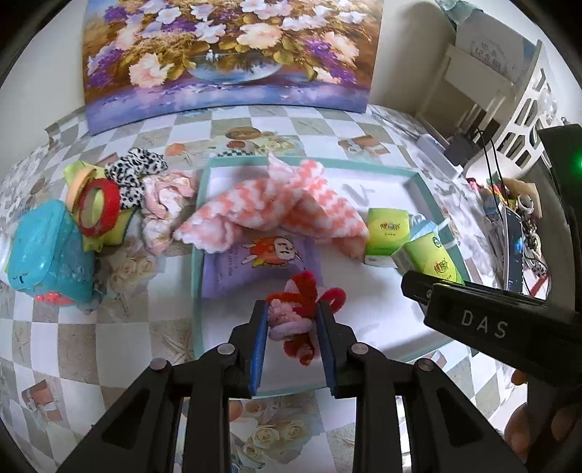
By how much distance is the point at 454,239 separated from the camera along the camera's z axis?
228 millimetres

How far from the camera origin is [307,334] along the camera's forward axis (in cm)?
11.7

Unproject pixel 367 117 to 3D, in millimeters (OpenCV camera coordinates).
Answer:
(167, -284, 398)

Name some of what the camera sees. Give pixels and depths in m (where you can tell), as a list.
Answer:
- pink-and-white zigzag cloth (269, 207): 0.180 m
- teal-rimmed white tray (198, 254): 0.177 m
- purple tissue pack (254, 265): 0.160 m
- red-and-pink fuzzy toy (298, 305): 0.122 m
- teal wipes pack (47, 250)
- flower painting (226, 54)

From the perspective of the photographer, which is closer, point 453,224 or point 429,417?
point 429,417

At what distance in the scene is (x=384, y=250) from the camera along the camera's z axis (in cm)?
20.3

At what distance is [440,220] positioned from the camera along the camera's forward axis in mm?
252

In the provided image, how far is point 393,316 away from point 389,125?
1.392ft

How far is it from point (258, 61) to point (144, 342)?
0.45 meters

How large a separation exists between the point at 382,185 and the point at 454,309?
0.850ft

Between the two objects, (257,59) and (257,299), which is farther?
(257,59)

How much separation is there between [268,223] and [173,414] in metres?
0.15

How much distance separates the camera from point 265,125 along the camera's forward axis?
12.58 inches

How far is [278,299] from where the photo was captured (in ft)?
0.41

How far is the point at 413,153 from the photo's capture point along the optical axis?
14.50 inches

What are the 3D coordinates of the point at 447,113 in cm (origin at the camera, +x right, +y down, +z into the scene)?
(56.3, -48.9, 53.8)

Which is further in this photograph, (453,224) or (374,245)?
(453,224)

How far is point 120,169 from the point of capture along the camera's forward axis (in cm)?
15.5
